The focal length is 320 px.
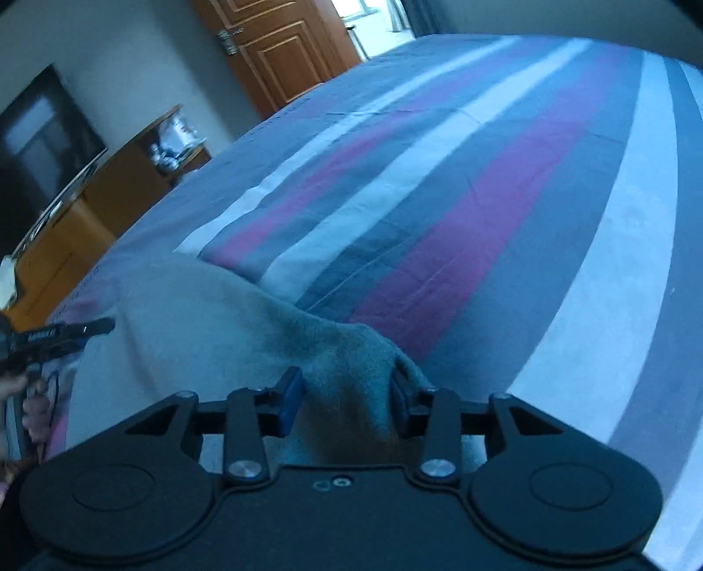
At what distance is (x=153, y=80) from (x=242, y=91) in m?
0.577

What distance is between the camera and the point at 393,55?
2.373 feet

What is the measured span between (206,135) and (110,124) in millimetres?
606

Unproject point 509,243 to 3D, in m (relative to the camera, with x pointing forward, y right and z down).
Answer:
(0.203, 0.119, -0.042)

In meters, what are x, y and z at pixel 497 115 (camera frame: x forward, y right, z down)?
(0.320, 0.196, -0.234)

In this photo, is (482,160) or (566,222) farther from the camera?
(482,160)

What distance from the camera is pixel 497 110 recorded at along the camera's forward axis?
32.8 cm

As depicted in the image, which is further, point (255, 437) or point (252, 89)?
point (252, 89)

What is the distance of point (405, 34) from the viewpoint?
2.346 m

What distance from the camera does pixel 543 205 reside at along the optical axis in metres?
0.212

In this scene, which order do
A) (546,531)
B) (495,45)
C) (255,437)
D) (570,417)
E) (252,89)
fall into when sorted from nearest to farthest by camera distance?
(546,531)
(255,437)
(570,417)
(495,45)
(252,89)

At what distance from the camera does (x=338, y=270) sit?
0.241 metres

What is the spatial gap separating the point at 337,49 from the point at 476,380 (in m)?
2.367

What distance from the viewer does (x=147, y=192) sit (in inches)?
52.17

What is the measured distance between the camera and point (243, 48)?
144.9 centimetres

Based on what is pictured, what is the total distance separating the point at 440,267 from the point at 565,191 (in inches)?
5.37

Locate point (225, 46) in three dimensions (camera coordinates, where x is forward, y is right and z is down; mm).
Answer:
(1383, -663, -1509)

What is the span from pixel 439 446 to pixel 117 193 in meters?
1.666

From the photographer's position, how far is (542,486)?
47 mm

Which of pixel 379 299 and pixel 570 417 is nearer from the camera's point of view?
pixel 570 417

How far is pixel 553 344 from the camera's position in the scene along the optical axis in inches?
5.94

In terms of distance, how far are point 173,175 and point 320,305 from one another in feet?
5.116

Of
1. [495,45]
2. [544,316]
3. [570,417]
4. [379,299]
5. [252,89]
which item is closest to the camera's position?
[570,417]
